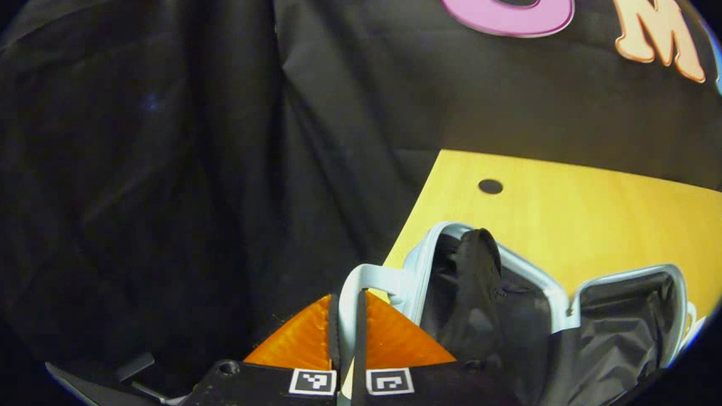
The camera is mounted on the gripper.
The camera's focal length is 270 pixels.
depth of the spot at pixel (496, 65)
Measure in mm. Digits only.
398
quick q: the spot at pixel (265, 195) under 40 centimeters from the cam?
No.
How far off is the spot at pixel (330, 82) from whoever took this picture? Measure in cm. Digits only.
51.2
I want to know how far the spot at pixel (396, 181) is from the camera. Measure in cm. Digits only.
66.3
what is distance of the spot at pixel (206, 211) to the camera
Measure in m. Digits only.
0.616
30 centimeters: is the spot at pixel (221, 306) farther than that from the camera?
Yes.
